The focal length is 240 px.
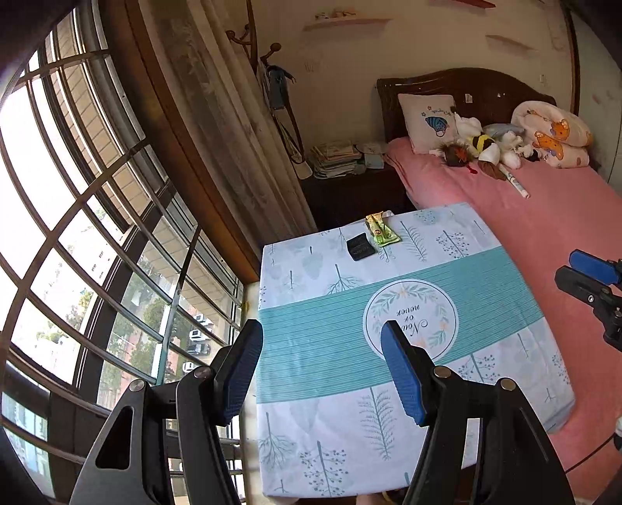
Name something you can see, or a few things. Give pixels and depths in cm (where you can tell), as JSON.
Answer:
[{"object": "barred window", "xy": [77, 232]}, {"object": "black flat packet", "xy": [360, 246], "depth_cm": 69.2}, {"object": "pink sheet", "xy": [544, 218]}, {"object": "table", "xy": [311, 349], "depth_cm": 52.7}, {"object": "yellow-green snack wrapper", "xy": [382, 230], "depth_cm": 70.6}]

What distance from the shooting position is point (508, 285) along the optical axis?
19.34 inches

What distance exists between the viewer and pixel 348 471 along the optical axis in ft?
1.099

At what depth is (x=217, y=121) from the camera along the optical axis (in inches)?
29.32

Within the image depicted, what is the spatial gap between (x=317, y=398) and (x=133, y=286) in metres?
0.532

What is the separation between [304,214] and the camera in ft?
4.520

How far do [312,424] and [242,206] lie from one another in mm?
932

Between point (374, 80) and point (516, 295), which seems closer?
point (516, 295)

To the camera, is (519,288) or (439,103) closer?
(519,288)

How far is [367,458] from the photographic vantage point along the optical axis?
1.137ft

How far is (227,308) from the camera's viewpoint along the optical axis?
97.0cm

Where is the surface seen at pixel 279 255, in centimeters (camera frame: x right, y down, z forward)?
(-13.2, -3.3, 74.9)

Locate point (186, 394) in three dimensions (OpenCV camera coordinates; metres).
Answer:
(-0.046, 0.043, 0.063)

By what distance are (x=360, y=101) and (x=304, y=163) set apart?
638mm

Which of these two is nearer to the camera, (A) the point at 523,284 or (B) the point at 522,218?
(A) the point at 523,284

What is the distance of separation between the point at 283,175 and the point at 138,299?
0.889 m

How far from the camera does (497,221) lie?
0.804 meters

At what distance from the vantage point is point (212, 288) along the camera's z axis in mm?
893
